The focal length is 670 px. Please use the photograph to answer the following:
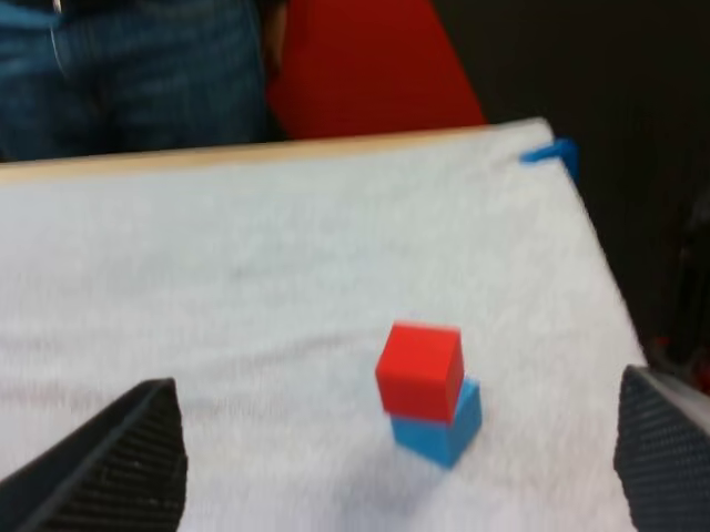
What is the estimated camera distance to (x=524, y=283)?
0.519 metres

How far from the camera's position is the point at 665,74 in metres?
0.949

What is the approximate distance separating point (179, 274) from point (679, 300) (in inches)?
24.48

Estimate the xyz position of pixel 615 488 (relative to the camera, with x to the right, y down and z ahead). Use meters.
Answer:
(0.139, 0.117, 0.376)

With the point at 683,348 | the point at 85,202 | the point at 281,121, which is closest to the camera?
the point at 85,202

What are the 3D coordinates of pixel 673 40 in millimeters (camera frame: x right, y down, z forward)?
(420, -319, 919)

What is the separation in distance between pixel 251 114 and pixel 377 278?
1.245 ft

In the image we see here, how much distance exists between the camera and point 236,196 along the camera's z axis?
0.657 metres

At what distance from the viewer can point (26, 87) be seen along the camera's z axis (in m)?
0.756

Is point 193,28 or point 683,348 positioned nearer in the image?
point 193,28

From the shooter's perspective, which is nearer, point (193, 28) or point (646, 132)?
point (193, 28)

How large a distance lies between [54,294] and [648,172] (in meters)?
0.866

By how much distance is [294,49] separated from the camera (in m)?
0.919

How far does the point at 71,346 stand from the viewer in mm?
510

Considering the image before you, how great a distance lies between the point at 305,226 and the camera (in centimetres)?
60.6

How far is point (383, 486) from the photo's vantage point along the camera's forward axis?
39.1 cm

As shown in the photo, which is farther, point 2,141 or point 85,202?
point 2,141

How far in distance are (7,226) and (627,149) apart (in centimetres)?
83.8

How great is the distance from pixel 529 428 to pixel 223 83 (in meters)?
0.546

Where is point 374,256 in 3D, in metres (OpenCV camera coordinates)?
(0.009, -0.017, 0.564)

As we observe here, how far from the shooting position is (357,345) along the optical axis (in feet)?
1.588

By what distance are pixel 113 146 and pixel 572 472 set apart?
656 mm

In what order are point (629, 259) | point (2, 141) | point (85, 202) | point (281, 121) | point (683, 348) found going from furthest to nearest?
point (629, 259), point (281, 121), point (683, 348), point (2, 141), point (85, 202)
